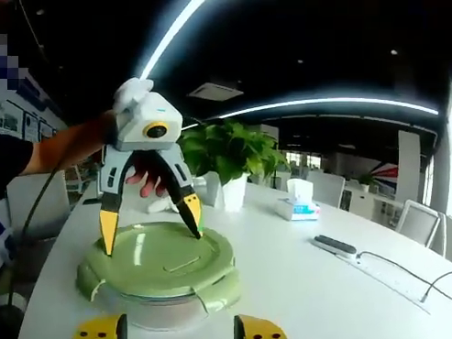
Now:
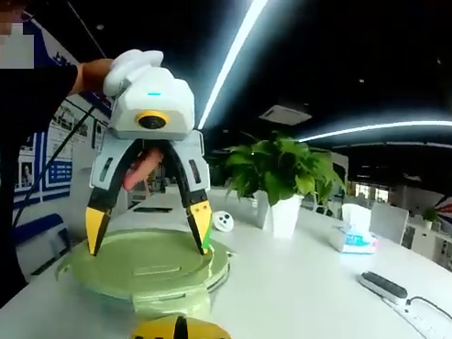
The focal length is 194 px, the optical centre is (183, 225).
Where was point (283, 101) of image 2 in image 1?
[215, 79]
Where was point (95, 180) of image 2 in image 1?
[104, 187]
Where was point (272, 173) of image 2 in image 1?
[223, 156]
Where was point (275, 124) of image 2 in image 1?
[206, 100]
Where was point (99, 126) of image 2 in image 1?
[28, 119]
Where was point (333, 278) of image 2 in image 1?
[291, 243]
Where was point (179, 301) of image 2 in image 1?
[218, 282]
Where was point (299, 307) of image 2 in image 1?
[274, 269]
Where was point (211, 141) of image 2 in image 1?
hidden
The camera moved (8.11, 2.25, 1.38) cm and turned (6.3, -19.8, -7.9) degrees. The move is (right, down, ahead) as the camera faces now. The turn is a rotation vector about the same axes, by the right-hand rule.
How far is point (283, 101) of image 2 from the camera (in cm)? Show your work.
Match in image 1: (215, 79)
Lens distortion: too large to triangulate
Estimated depth: about 288.5 cm
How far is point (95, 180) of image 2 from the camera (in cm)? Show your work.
Match in image 1: (104, 187)
Lens distortion: too large to triangulate
Estimated depth: about 18.2 cm
